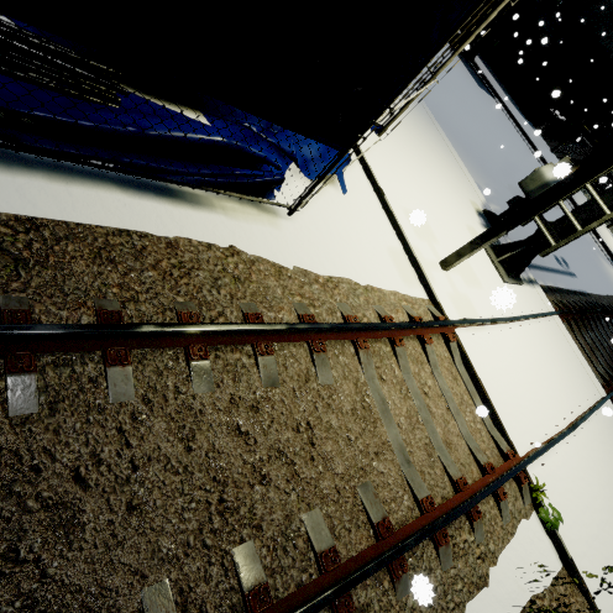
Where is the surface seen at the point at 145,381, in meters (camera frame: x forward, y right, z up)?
(2.79, -1.19, -0.55)

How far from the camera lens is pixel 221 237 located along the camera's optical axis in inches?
168

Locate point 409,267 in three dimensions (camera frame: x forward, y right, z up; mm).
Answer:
(6776, 1685, 632)

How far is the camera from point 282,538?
2.87 m

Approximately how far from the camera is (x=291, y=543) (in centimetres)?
289

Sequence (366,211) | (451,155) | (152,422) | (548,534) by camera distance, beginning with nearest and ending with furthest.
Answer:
1. (152,422)
2. (548,534)
3. (366,211)
4. (451,155)

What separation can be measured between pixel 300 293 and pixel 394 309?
174 centimetres

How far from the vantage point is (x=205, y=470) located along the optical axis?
2756 millimetres

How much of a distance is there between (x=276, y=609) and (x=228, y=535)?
56cm

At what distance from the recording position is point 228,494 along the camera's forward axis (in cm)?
277

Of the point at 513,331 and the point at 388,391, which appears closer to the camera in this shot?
the point at 388,391

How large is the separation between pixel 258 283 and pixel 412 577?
3.08 m

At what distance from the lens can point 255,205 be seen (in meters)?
4.95

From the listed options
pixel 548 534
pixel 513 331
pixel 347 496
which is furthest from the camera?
pixel 513 331

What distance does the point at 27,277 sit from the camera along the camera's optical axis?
2641 millimetres

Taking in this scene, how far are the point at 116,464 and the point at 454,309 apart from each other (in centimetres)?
566

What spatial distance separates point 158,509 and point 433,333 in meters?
4.52

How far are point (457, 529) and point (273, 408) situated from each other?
248 cm

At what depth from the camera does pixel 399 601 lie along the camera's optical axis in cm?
326

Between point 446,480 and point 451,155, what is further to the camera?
point 451,155

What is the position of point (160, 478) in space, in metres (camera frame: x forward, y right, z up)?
(2.53, -0.99, -1.16)

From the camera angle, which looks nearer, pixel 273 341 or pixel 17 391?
pixel 17 391

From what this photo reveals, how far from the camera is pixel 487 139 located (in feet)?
58.6
